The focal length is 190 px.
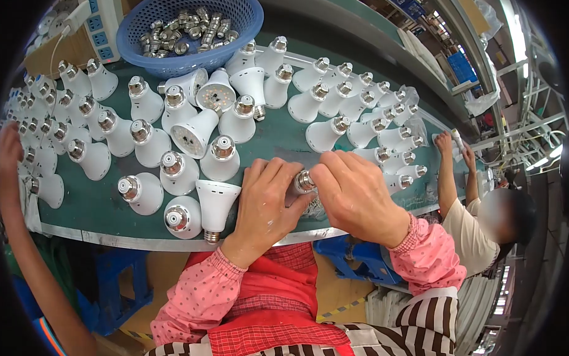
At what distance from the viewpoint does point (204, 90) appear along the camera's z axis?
26.2 centimetres

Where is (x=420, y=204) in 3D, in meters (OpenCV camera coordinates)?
(0.444, 0.088, 0.500)

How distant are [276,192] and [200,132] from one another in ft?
0.440

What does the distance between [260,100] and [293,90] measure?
10.0cm

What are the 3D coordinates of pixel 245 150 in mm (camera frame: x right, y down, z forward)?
(-66, -47, 319)

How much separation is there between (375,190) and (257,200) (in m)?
0.138

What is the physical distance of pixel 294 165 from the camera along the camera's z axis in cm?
25.3

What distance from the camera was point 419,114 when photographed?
57.1 centimetres

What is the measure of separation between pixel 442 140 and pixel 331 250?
2.650ft

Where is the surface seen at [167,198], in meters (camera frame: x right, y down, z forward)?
(-0.182, 0.031, 0.255)

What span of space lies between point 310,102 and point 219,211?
24.8cm

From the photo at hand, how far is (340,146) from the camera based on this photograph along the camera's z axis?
15.52 inches

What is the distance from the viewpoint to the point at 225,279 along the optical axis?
0.221m

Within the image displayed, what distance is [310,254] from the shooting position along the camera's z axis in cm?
48.5

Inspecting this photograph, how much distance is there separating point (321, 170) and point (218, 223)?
158 millimetres

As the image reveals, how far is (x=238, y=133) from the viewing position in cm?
29.3

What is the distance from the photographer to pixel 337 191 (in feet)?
0.612

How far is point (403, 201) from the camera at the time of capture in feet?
1.517
